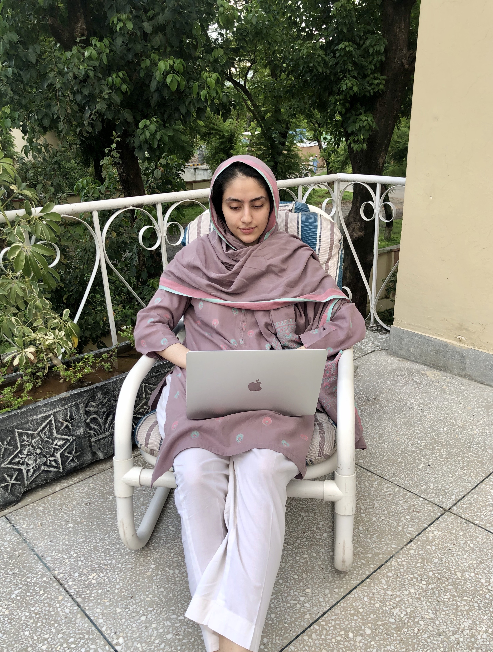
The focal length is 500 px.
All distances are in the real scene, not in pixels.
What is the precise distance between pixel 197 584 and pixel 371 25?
8.44 meters

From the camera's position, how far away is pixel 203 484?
1405 mm

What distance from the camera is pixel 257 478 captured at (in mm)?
1384

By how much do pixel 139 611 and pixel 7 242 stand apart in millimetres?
1616

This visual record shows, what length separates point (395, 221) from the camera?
1207 centimetres

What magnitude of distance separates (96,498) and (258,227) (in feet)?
4.01

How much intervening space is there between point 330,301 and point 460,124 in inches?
49.6

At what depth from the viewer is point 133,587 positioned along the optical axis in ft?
5.10

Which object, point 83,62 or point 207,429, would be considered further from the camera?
point 83,62

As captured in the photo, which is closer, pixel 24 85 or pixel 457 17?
pixel 457 17

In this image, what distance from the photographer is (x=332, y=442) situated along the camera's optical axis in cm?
156

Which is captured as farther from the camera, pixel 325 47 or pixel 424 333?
pixel 325 47

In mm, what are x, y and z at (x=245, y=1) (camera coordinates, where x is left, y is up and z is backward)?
(22, 5282, -8109)

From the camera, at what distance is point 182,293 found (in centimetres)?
180

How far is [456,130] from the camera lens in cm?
238

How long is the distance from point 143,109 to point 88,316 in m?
2.48

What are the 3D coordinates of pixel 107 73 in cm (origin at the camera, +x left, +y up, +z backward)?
(134, 244, -480)

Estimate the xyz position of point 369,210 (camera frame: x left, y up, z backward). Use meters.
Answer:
(-2.03, 1.91, -8.23)

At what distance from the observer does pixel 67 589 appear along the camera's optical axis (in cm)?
155

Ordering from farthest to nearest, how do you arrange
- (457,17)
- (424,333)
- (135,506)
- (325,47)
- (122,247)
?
(325,47)
(122,247)
(424,333)
(457,17)
(135,506)

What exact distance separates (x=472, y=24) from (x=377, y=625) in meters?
2.42

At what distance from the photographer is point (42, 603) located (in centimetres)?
151

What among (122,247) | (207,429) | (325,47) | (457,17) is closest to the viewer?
(207,429)
